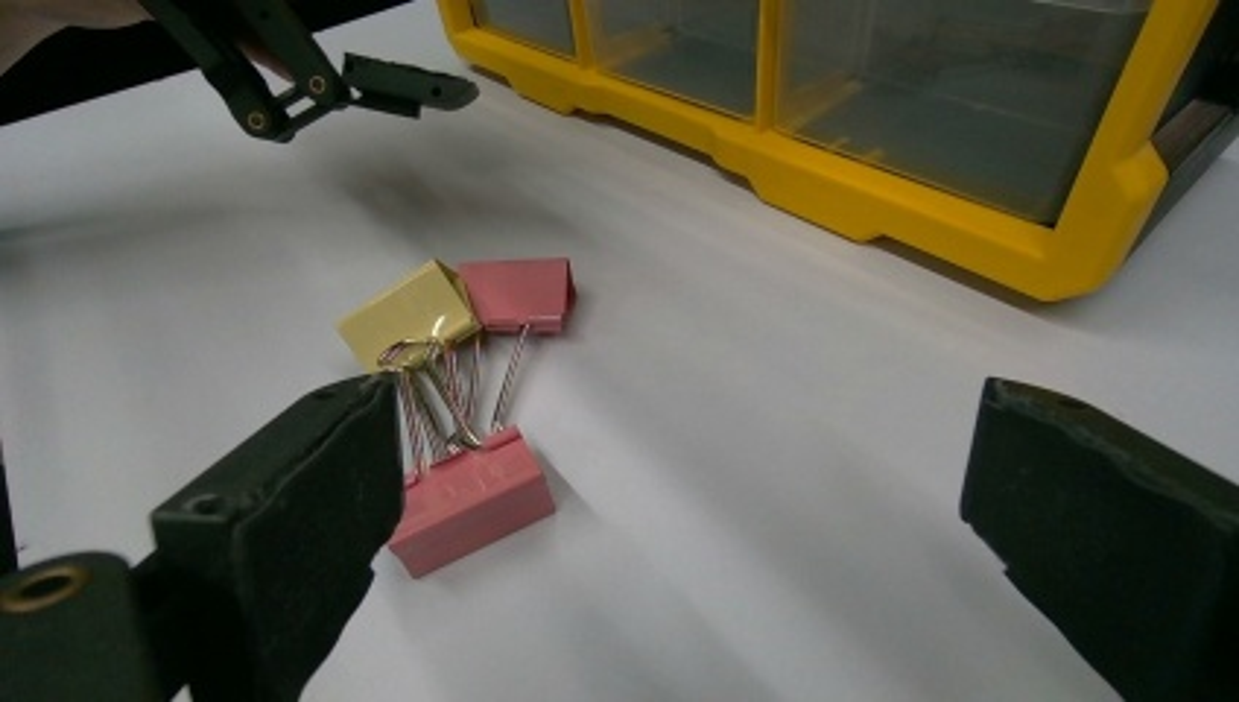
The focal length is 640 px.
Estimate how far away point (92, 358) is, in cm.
25.5
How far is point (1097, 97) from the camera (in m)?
0.17
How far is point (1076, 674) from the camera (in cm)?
13.4
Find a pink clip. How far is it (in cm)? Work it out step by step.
Position in the image: (480, 498)
Edge pixels: (442, 463), (483, 544)
Apparent size = √((483 − 442)² + (544 − 463)²) = 91 px
True size ≈ 2.5 cm
Distance from the camera = focal length × true size ÷ apparent size = 640 × 2.5 ÷ 91 = 17.6 cm
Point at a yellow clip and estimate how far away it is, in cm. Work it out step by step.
Position in the image: (419, 311)
Edge pixels: (358, 357), (464, 289)
Apparent size = √((464 − 358)² + (357 − 289)²) = 126 px
True size ≈ 4.2 cm
Distance from the camera = focal length × true size ÷ apparent size = 640 × 4.2 ÷ 126 = 21.3 cm
